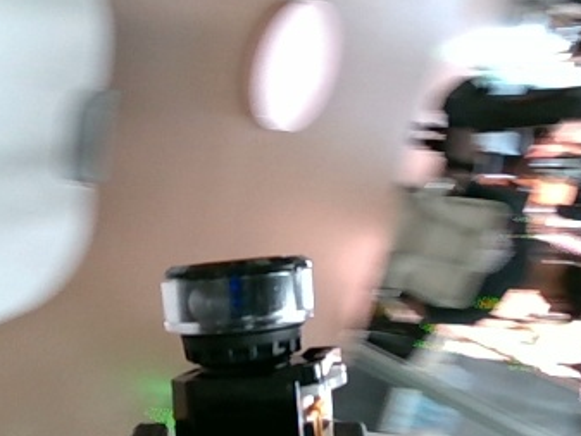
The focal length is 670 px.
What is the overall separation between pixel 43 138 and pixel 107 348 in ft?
1.374

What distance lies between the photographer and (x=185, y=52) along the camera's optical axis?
27.74 inches

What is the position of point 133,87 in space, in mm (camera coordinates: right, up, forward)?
(-154, 129, 654)

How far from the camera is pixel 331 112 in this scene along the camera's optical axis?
1047 millimetres

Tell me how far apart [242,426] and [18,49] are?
12.23 inches

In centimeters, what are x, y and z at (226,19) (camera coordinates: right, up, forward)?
(-7.1, 22.2, 74.3)

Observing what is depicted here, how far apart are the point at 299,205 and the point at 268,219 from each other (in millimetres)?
91

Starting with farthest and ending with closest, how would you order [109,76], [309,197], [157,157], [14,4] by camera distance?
[309,197] → [157,157] → [109,76] → [14,4]

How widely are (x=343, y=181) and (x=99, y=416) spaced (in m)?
0.592

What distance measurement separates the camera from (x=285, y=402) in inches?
5.65

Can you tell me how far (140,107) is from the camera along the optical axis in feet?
2.206

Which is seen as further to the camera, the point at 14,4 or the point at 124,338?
the point at 124,338

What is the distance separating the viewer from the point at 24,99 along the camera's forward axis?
39.8 centimetres

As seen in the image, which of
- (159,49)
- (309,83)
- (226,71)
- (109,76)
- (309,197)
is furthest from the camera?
(309,197)

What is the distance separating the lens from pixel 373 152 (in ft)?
4.163

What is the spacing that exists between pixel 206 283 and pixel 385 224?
1384 mm

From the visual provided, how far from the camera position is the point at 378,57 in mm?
1119

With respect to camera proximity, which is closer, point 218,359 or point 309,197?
point 218,359

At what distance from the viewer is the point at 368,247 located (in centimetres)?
147.1

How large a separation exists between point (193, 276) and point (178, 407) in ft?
0.101

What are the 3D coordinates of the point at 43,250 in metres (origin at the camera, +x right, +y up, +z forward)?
(-0.169, -0.022, 0.457)

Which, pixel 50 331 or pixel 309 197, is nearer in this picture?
pixel 50 331

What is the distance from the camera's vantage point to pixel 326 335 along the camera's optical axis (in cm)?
145.6
